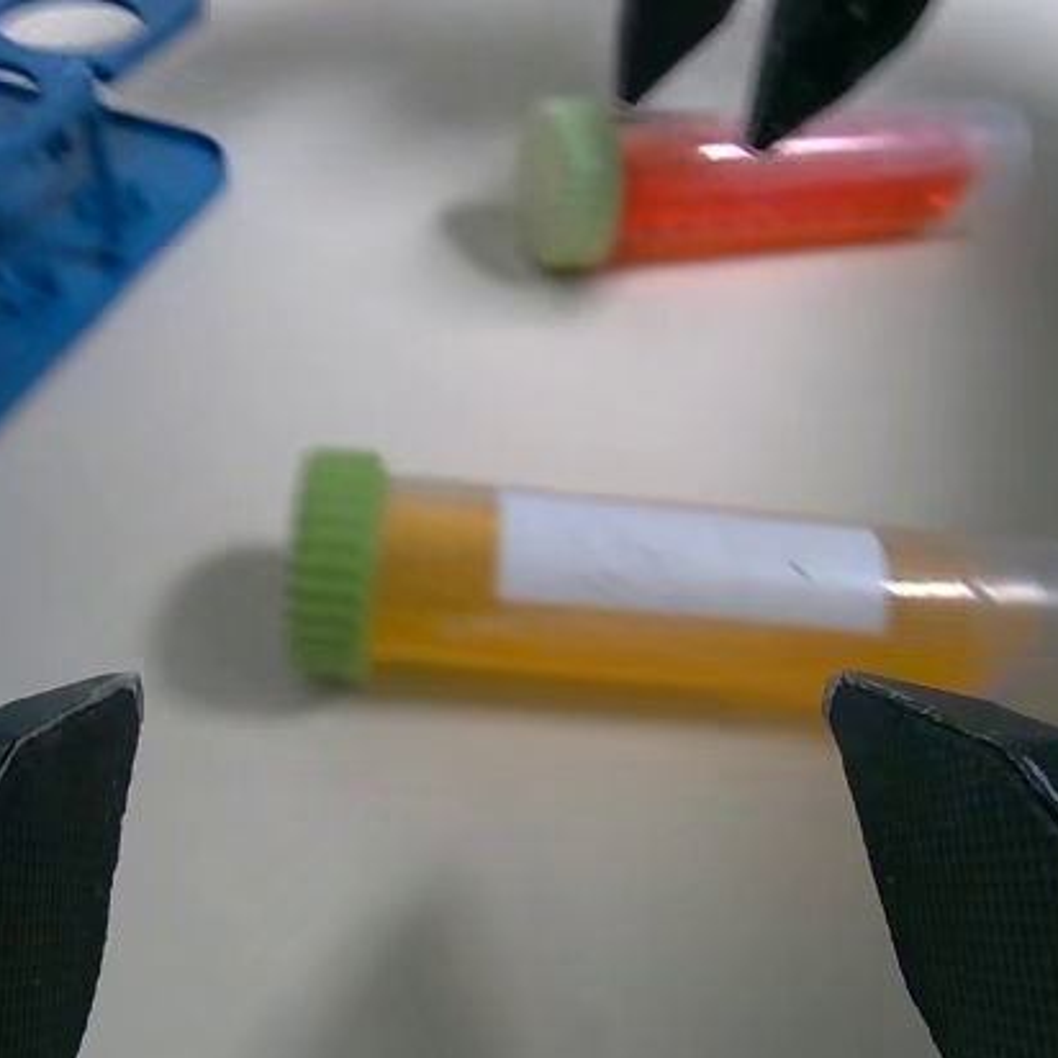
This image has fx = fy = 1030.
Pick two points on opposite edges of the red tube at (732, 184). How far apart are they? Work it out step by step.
Actual size ~ 10.5 cm
Edges: (517, 184), (969, 184)
Apparent size = 969 - 517 = 452 px
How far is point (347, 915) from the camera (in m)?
0.135
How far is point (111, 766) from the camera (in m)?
0.092
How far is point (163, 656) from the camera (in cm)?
16.0
